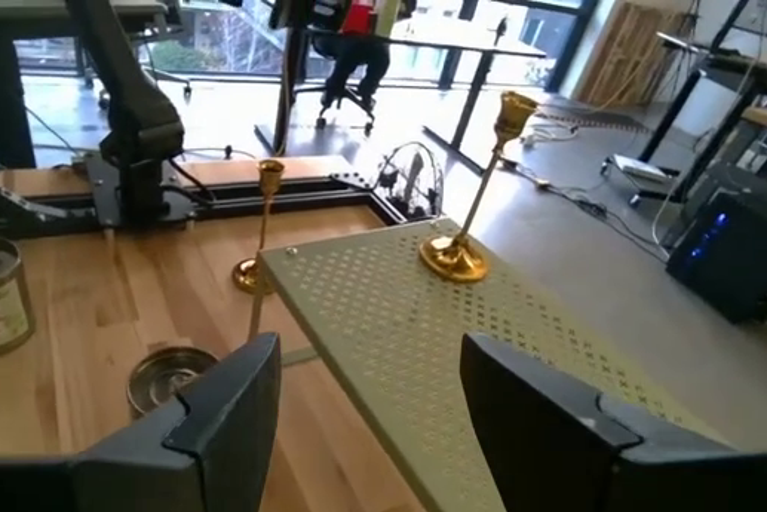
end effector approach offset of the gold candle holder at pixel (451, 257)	32.2 centimeters
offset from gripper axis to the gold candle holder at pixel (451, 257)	Right 9.7 centimeters, then down 9.2 centimeters
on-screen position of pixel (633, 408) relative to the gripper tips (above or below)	Below
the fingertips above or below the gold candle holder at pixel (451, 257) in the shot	Below
